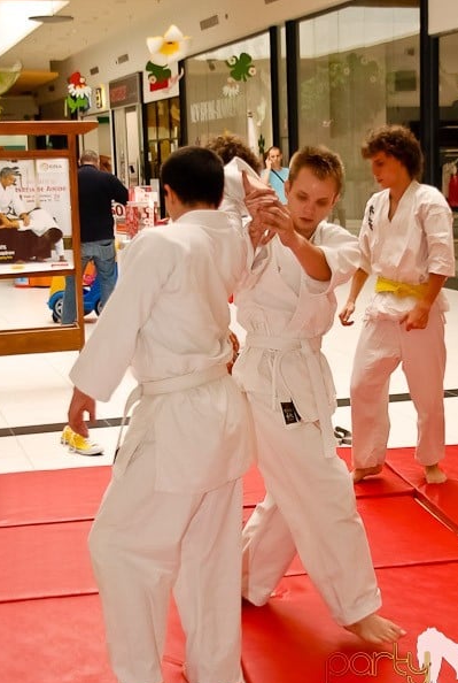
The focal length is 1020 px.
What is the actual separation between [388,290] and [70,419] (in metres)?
2.10

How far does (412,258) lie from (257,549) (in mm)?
1578

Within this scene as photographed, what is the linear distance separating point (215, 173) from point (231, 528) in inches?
36.0

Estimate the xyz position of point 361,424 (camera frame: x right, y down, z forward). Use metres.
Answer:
(0.57, 0.36, 4.36)

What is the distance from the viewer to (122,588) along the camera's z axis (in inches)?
97.8

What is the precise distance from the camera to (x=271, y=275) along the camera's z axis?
2982 mm

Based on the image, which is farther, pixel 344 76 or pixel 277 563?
pixel 344 76

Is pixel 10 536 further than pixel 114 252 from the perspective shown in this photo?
No

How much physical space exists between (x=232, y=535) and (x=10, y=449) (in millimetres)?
2878

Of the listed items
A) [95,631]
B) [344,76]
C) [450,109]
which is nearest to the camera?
[95,631]

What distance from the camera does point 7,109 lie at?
1443 inches

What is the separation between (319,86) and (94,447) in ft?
34.9

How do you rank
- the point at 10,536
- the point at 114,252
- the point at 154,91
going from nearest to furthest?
the point at 10,536, the point at 114,252, the point at 154,91

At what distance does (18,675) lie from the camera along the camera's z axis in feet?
9.12

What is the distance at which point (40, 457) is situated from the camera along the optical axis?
5.10 meters

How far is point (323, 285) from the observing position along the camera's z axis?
2927mm

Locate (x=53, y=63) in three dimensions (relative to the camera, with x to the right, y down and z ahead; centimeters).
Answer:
(-525, -829, 3047)

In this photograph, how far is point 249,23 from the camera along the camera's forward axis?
52.9 feet

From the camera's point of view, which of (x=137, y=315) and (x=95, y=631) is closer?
(x=137, y=315)

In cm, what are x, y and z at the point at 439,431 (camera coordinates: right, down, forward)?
(91, 39, 436)

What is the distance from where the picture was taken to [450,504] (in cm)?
408

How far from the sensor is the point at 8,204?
660 cm

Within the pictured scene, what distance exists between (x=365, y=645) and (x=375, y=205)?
212 cm
